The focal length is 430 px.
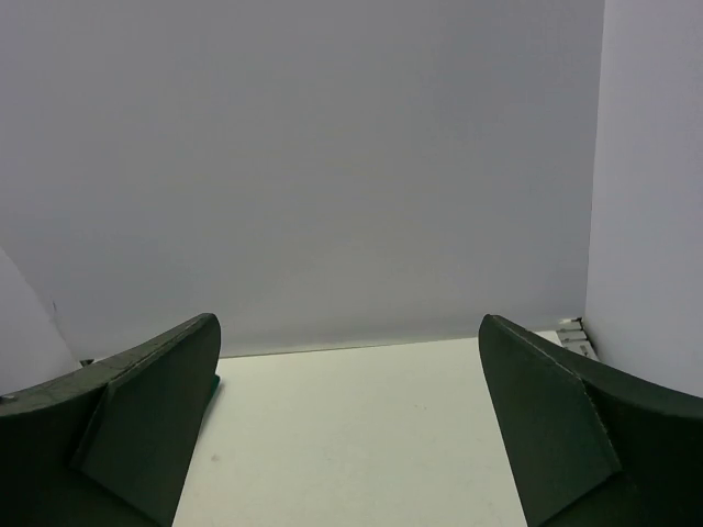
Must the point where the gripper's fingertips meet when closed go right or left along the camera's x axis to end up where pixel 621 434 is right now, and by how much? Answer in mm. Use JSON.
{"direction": "right", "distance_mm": 46}

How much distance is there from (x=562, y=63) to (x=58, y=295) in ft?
3.689

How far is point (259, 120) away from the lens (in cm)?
72.7

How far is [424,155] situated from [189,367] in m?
0.665

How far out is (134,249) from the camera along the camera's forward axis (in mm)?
904

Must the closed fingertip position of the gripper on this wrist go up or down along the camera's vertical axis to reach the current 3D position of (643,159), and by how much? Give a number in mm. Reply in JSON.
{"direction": "up", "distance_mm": 151}

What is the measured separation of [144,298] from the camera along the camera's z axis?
97.4 centimetres

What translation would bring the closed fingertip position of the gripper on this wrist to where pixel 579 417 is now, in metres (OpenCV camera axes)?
(0.046, 0.011, -0.068)

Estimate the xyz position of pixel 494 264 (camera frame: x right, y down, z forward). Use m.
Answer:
(0.279, 0.004, 0.827)

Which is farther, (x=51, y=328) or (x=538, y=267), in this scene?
(x=51, y=328)

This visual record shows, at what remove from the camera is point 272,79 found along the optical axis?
2.261 feet

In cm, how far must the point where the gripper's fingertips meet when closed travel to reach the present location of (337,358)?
74.7

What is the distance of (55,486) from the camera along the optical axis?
0.227 feet

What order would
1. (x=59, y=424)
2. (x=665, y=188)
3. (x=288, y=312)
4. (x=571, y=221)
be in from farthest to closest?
(x=288, y=312) > (x=571, y=221) > (x=665, y=188) > (x=59, y=424)

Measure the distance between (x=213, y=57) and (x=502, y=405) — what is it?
71.4cm

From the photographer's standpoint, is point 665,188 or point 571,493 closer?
point 571,493

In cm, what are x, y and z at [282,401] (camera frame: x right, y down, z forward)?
(-12.3, 25.9, 80.1)

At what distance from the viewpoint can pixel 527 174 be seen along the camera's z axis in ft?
2.383

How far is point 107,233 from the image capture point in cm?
88.8

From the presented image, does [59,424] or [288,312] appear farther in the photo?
[288,312]

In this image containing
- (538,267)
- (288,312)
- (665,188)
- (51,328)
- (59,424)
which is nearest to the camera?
(59,424)

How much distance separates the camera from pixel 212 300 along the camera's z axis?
3.131ft

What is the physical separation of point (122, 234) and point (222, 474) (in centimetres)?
51.7

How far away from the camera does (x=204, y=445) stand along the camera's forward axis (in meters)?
0.747

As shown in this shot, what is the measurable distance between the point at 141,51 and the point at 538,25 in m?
0.609

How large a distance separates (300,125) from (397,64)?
18.4 cm

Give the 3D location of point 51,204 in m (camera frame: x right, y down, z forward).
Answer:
(-0.603, -0.116, 0.866)
